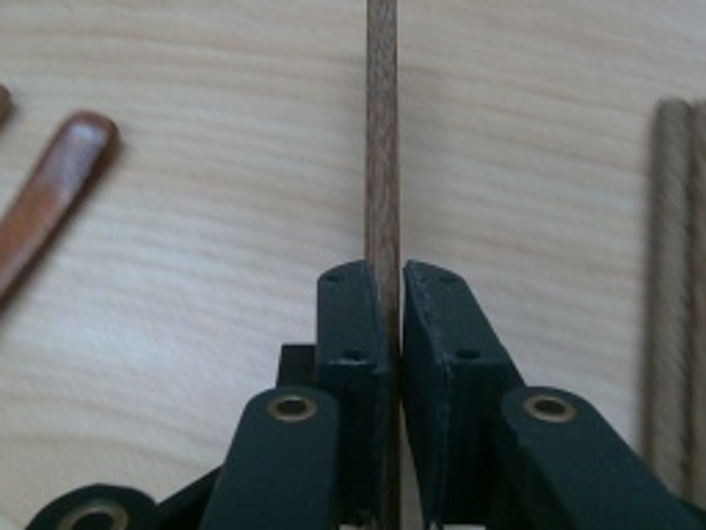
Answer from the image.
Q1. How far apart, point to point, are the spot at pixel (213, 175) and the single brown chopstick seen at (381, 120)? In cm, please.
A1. Around 5.0 cm, point to point.

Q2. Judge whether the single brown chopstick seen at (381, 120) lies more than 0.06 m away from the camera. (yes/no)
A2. Yes.

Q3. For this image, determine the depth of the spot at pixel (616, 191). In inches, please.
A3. 5.8 in.

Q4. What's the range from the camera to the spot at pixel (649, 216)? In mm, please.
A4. Maybe 143 mm.

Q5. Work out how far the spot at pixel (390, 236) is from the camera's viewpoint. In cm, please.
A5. It's about 11.0 cm away.

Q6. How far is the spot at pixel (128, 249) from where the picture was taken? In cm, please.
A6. Around 14.1 cm.

